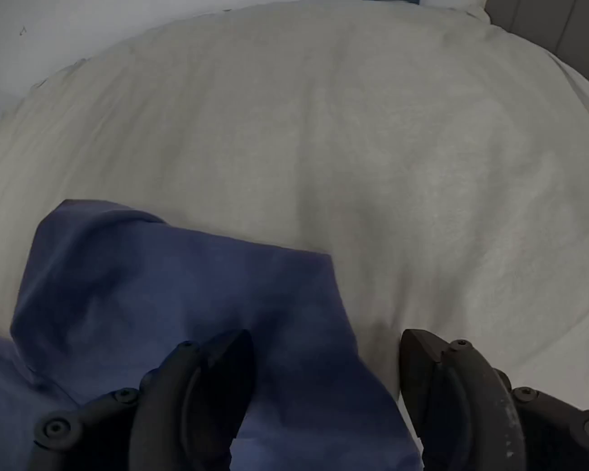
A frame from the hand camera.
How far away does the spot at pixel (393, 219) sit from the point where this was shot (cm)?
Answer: Approximately 12.6 cm
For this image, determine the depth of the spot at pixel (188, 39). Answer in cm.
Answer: Approximately 34.2 cm
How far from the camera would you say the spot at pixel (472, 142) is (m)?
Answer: Approximately 0.147 m
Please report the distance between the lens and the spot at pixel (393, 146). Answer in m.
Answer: Approximately 0.151 m
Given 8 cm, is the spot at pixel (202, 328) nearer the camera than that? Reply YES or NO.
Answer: NO
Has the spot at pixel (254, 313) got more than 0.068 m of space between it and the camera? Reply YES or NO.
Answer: YES
